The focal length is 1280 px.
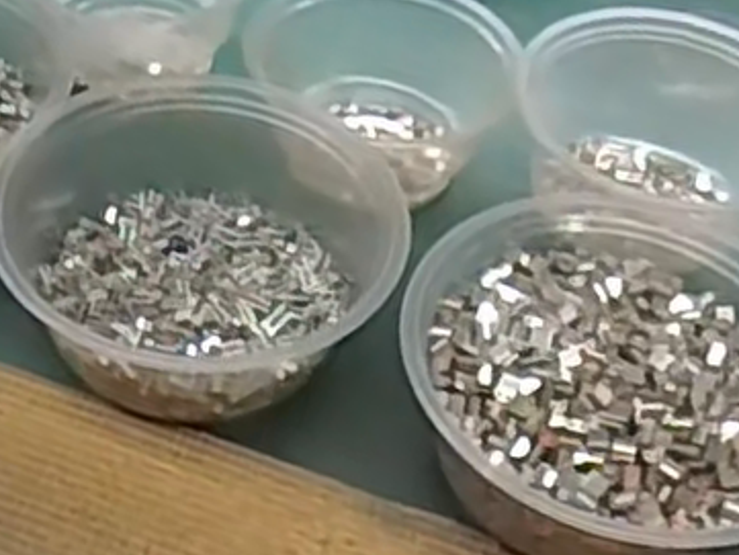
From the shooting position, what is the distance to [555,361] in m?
0.394

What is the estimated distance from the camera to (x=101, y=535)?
38.4cm

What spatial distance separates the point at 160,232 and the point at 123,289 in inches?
1.35

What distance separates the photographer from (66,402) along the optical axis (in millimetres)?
417

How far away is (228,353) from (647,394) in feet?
0.421

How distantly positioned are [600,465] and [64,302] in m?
0.180

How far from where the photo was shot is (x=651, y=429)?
0.382m

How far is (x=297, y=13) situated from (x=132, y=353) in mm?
186

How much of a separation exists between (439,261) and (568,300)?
4.3cm

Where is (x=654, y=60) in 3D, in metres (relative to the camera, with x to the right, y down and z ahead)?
(0.131, -0.100, 0.621)

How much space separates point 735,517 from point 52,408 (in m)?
0.213

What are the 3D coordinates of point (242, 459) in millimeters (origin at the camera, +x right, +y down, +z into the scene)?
(-41, 59, 412)

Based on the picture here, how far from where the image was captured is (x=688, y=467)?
1.231 feet

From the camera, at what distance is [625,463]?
0.375m

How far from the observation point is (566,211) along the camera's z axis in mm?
513

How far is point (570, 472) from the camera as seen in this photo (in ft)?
1.229

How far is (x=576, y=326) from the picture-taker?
0.408m

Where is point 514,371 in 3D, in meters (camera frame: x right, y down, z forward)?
(0.043, 0.029, 0.391)
